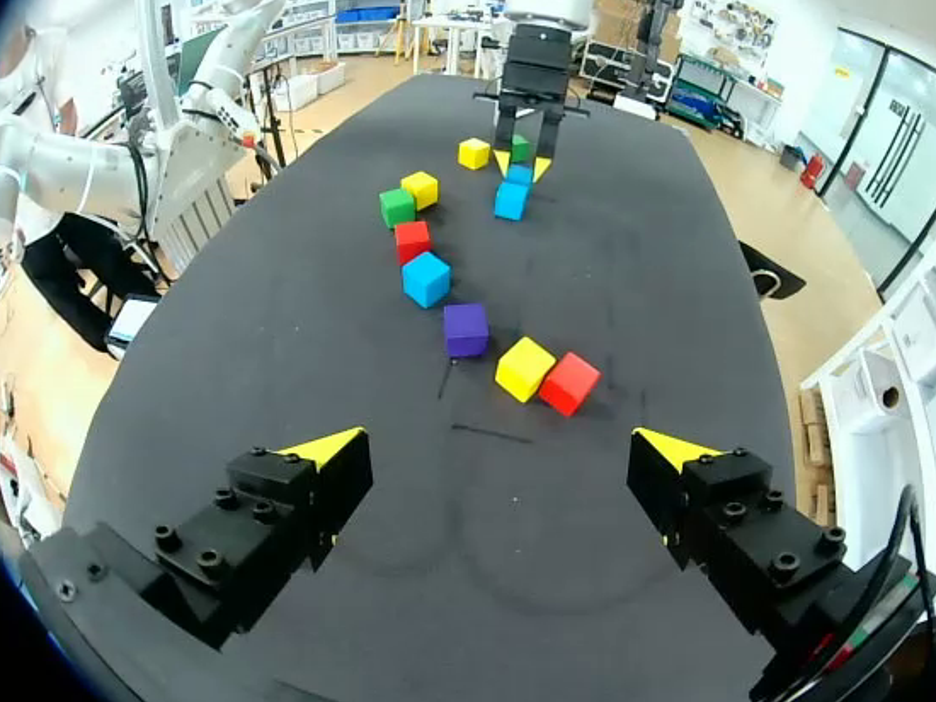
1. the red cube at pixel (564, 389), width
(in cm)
2.9 cm
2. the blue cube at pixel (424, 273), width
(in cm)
4.1 cm
